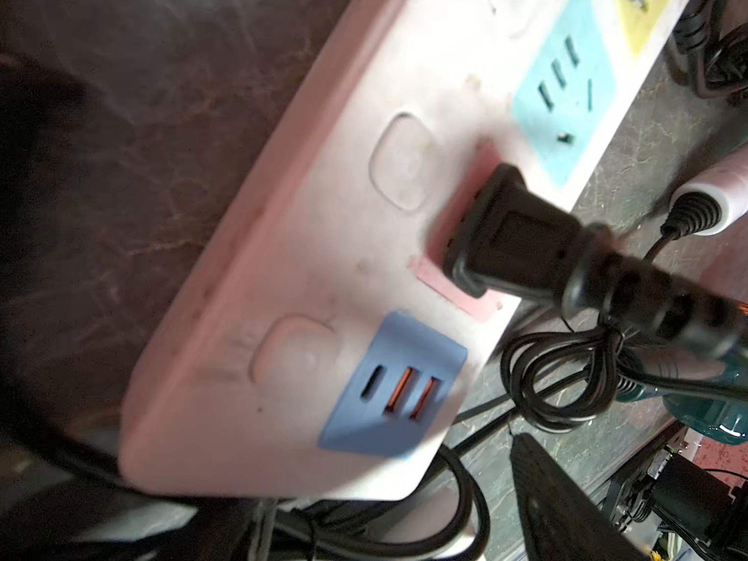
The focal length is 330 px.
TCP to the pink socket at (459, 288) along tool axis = 8 mm
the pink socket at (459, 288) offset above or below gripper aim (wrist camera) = 47 mm up
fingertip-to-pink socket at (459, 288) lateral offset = 15 mm to the right
